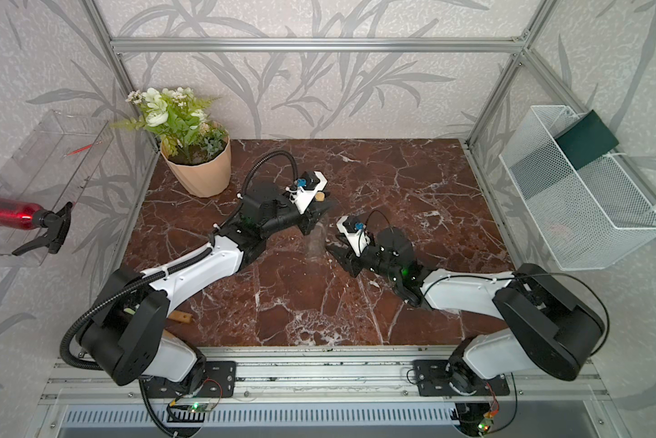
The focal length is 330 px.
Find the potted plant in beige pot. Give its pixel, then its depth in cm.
(197, 150), 103.7 cm
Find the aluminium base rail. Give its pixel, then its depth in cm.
(248, 375), 76.6 cm
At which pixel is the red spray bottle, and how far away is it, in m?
(9, 212), 0.551 m
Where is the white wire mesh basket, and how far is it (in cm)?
(600, 218), 61.0 cm
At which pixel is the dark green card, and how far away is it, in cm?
(584, 141), 73.4 cm
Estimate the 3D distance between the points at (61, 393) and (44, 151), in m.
0.536
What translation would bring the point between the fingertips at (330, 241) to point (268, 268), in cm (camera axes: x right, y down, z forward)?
-16.7, 8.8, 6.1
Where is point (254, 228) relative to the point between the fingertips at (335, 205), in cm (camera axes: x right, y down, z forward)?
-17.2, 3.2, -12.4
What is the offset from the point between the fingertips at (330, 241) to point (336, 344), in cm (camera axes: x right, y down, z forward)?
1.0, 23.5, -5.8
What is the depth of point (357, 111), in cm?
118.6
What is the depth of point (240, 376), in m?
0.765
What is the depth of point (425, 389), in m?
0.735
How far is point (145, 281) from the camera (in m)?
0.454
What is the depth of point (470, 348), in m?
0.634
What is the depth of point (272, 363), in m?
0.785
